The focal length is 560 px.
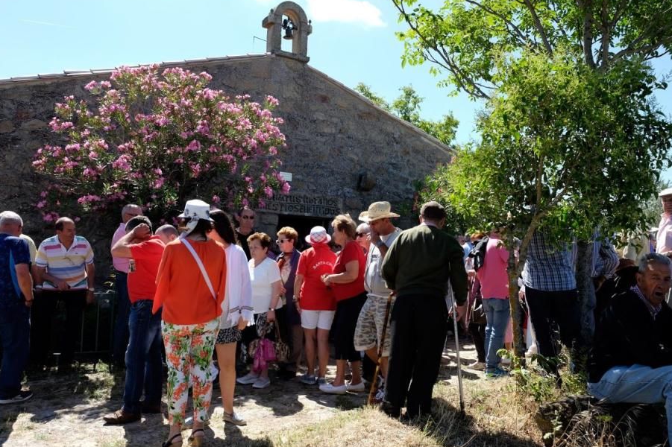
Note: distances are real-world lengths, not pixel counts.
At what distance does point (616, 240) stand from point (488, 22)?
4.05 m

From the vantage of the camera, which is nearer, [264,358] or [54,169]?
[264,358]

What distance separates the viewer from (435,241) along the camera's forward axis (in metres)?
4.88

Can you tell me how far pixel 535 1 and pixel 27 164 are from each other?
787 centimetres

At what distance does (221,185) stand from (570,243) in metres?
6.17

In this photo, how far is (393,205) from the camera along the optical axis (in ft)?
40.8

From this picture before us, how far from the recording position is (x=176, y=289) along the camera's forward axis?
4.40 metres

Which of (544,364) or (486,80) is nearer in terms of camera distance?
(544,364)

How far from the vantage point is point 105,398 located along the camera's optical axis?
5891 millimetres

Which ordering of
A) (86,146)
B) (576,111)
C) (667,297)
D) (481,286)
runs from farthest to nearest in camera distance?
(86,146), (481,286), (667,297), (576,111)

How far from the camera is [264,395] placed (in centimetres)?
617

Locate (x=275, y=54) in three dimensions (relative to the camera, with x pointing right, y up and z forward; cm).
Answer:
(-121, 340, 1131)

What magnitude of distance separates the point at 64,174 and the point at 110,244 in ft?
4.57

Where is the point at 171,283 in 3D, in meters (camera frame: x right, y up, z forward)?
(-1.29, -0.47, 4.42)

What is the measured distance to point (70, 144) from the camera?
28.4 ft

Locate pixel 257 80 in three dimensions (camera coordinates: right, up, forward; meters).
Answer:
(-1.54, 2.83, 11.12)

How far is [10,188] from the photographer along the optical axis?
8.97 meters

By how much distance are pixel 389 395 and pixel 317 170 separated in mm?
7260

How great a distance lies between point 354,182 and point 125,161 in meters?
5.14

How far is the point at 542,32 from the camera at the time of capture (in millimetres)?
6425

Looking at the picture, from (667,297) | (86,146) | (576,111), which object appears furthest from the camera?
(86,146)

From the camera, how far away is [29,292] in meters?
5.73

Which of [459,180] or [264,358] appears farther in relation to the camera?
[264,358]
